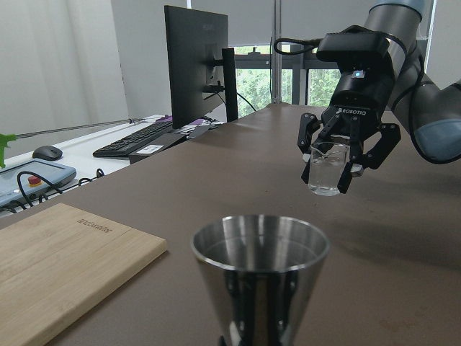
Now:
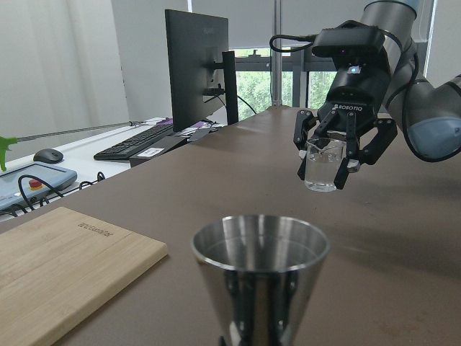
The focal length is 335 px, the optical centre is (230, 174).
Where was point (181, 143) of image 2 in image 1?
[181, 140]
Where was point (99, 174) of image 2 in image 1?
[98, 170]
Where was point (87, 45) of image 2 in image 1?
[86, 42]
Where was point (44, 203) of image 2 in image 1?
[43, 200]
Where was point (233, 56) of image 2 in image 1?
[232, 53]
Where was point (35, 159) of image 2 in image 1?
[34, 156]
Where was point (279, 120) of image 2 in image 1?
[279, 117]
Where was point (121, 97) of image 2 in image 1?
[120, 95]
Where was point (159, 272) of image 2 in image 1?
[158, 267]
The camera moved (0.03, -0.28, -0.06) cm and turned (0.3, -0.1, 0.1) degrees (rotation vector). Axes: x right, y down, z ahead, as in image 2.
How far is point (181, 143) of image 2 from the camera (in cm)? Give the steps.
Same point in image 1: (181, 140)
Lens distortion: small
Corrected for the turn = (181, 140) rotated by (-0.3, 0.1, -0.1) degrees = (182, 142)
Disparity in x = 182 - 181 = 1 px, too small to triangulate
Estimated depth: about 111.1 cm
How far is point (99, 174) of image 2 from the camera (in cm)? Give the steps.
Same point in image 1: (98, 170)
Lens distortion: small
Corrected for the turn = (98, 170) rotated by (-0.3, 0.1, -0.1) degrees = (99, 172)
Disparity in y = 172 - 174 = -2 px, too small to triangulate
Estimated depth: about 80.2 cm
